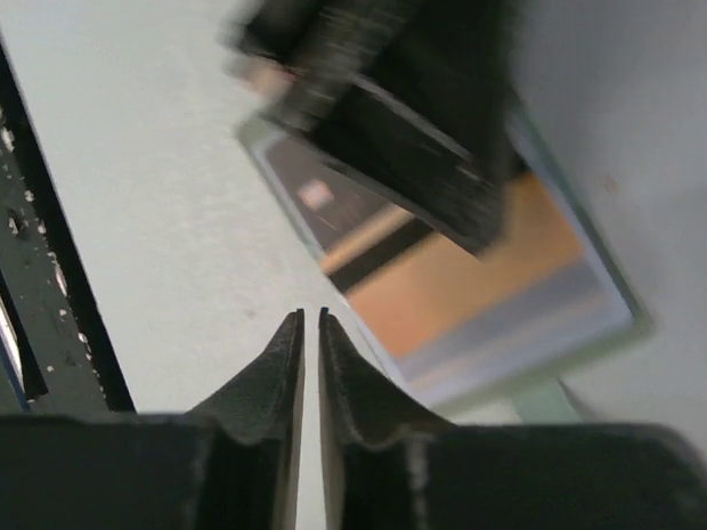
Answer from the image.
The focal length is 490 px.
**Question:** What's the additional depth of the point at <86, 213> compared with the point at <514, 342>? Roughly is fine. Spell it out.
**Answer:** Four centimetres

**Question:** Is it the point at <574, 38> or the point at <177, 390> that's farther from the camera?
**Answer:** The point at <177, 390>

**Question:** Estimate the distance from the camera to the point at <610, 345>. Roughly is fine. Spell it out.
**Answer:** Twenty-one centimetres

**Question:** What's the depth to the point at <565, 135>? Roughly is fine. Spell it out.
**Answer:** Nineteen centimetres

